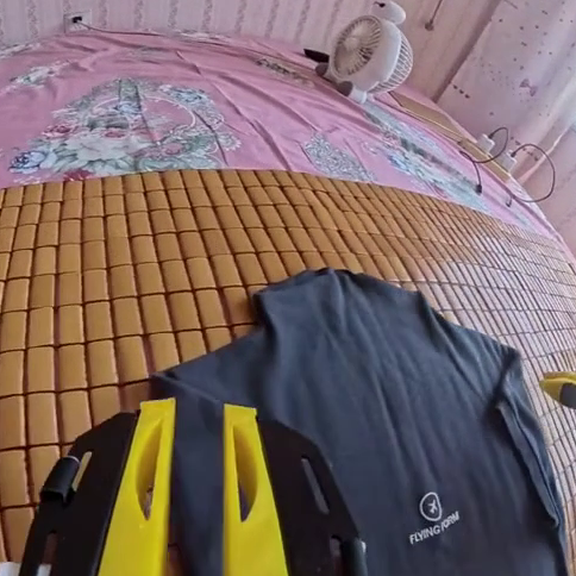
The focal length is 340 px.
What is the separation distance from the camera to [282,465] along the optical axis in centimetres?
8.4

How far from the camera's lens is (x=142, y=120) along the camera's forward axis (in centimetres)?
48.9

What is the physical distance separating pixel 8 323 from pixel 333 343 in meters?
0.28

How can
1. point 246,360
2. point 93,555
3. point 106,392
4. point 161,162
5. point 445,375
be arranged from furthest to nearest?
point 161,162
point 445,375
point 246,360
point 106,392
point 93,555

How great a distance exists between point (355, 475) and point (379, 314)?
168 millimetres

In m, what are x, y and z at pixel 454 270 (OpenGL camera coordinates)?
(0.242, 0.038, -0.481)

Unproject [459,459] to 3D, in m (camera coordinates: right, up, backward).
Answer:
(0.177, -0.148, -0.282)

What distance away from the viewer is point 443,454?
0.913 feet

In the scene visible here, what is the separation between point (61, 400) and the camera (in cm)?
18.7

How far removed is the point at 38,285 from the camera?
0.793ft

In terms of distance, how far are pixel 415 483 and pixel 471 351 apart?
191 mm

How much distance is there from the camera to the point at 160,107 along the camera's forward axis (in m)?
0.54

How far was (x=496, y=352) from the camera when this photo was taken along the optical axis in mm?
405

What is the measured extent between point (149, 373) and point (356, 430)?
0.17 m

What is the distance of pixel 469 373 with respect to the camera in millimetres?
357

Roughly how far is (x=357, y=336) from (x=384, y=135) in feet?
2.03

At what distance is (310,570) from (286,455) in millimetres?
37

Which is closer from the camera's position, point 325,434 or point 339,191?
point 325,434

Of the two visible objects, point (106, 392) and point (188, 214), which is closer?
point (106, 392)

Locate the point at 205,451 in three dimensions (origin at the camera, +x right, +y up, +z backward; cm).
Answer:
(-5.3, -10.8, -20.1)

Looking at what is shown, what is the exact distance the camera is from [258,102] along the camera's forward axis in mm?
648

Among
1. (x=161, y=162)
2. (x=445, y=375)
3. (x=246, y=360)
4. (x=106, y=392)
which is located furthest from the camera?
(x=161, y=162)
